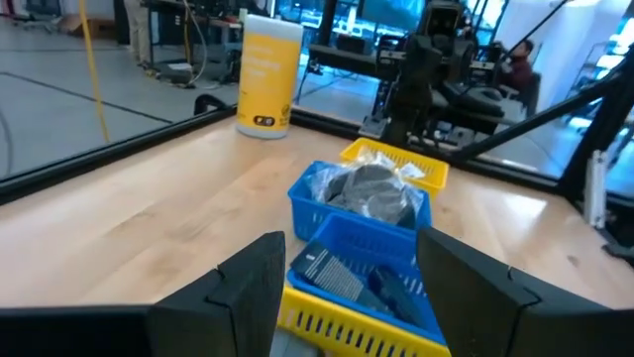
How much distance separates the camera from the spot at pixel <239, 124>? 63.5 centimeters.
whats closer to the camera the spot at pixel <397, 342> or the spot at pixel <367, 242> The spot at pixel <397, 342>.
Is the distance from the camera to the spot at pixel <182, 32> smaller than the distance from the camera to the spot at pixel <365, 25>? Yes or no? No.
